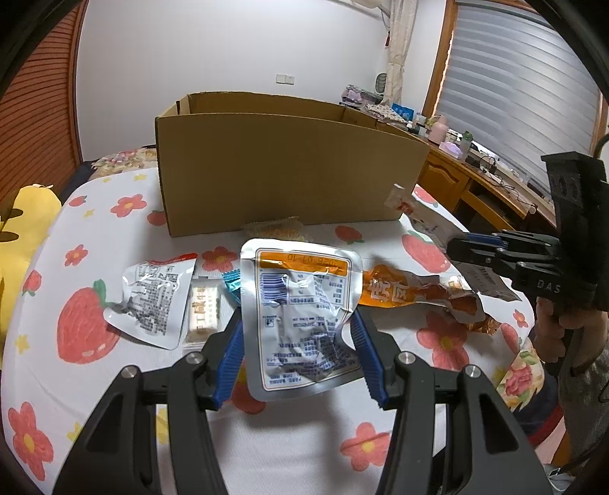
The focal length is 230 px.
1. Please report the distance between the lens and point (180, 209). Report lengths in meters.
That's 0.194m.
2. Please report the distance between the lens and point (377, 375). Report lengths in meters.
That's 0.072m.
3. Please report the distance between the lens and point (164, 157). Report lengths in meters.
That's 0.155m.
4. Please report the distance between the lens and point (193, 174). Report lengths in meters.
That's 0.176m.
